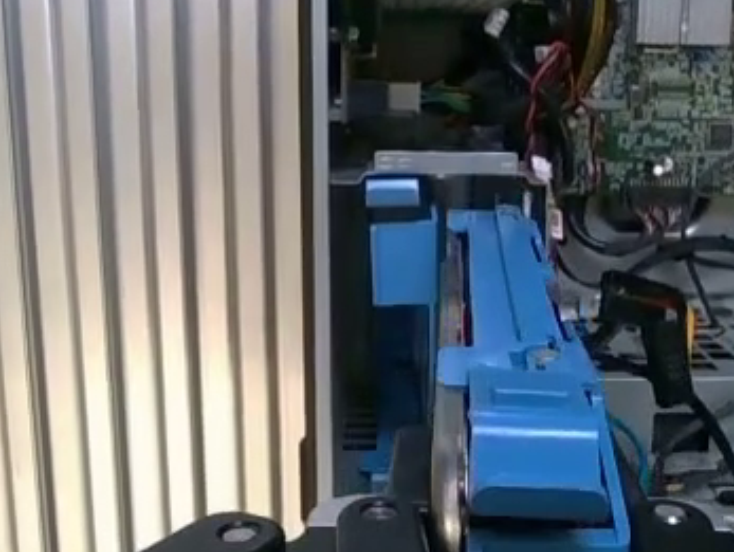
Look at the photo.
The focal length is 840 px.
Operator: What depth does the camera see pixel column 292, row 326 at? Tell me briefly.
Robot: Estimated at 0.430 m.
Operator: Give an estimate of the distance between pixel column 106, row 284 and pixel column 688, row 548. Tell me briefly.
Robot: Just about 0.368 m.
Operator: i need the depth for pixel column 123, row 123
Tell me briefly.
Robot: Pixel column 123, row 123 sits about 0.411 m away.
Operator: distance from camera to pixel column 688, row 548? Tell me briefly.
Robot: It's about 0.106 m away.
Operator: What distance separates pixel column 58, row 460 from the camera? Tell me briefly.
Robot: 0.453 m.
Operator: Please give distance of pixel column 123, row 123 from pixel column 292, row 326. Tell me briefly.
Robot: Around 0.129 m, point to point.
Operator: What's the camera's distance to pixel column 5, row 316? Tell me briefly.
Robot: Roughly 0.436 m.
